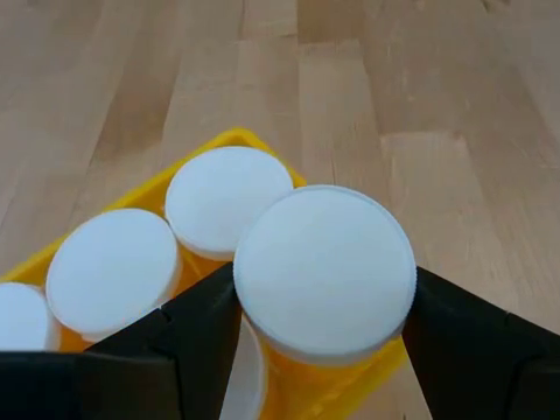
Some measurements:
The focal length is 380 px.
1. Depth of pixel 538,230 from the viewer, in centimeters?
18.3
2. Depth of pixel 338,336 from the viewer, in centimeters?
8.2
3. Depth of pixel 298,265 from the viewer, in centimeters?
9.1
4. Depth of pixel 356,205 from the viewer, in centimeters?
9.8
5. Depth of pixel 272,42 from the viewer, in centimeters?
29.5
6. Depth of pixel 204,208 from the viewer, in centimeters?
12.6
